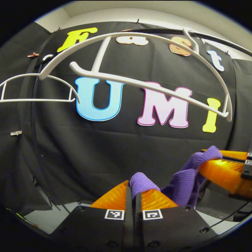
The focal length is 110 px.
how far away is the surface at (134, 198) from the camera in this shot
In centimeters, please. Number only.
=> 9.0
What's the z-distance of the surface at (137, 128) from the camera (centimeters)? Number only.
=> 64.6
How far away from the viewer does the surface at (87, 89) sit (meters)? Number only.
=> 0.607
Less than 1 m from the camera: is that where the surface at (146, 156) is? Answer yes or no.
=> yes
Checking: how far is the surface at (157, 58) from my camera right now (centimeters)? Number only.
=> 61.7
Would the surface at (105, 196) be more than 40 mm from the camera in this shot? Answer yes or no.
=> yes
